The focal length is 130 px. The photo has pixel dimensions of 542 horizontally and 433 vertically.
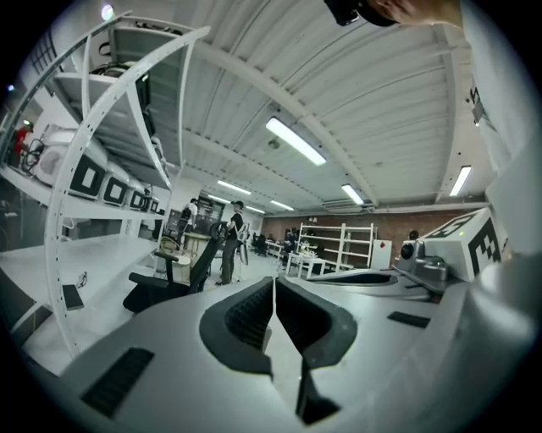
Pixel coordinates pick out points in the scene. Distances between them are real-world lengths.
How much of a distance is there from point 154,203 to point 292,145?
7.235 ft

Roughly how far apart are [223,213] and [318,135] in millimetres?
4535

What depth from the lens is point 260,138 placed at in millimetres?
2346

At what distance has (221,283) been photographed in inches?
91.07

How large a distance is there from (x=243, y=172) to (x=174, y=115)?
3.207 m

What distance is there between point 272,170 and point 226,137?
1.530m

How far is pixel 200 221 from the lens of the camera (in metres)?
4.918

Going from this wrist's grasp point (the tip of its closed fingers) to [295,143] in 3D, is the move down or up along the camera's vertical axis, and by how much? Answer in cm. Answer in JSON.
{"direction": "up", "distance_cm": 114.6}

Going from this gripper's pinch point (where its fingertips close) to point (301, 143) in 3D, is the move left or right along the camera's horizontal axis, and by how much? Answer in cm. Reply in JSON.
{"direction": "right", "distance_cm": 44.6}

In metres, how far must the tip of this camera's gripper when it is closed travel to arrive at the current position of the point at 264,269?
4.208

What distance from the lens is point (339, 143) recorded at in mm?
1973

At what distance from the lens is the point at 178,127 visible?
0.880m

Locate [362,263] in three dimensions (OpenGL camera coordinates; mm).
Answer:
(2980, -1620, -3535)

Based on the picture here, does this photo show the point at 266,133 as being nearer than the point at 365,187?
Yes

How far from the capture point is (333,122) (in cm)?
159.4

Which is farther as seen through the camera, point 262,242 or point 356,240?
point 262,242

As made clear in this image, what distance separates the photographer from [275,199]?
524.7 cm

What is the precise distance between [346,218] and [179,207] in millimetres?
6833

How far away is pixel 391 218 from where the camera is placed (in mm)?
3331

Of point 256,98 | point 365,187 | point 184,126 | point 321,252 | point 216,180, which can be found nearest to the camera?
point 256,98

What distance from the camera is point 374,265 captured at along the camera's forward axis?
2.964 meters

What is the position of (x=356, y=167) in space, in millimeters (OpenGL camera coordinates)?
(1876, 1047, -2434)

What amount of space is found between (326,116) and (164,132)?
2.080m

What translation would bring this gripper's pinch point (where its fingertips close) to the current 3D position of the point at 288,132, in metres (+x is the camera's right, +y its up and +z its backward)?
(0.223, 1.214, -1.510)

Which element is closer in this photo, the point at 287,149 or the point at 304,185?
the point at 287,149

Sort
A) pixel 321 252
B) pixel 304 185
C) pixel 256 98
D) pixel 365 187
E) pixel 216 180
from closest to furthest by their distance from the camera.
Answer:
pixel 256 98, pixel 365 187, pixel 321 252, pixel 304 185, pixel 216 180

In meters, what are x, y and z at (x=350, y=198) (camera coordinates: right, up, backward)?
(2.702, 0.553, -4.011)
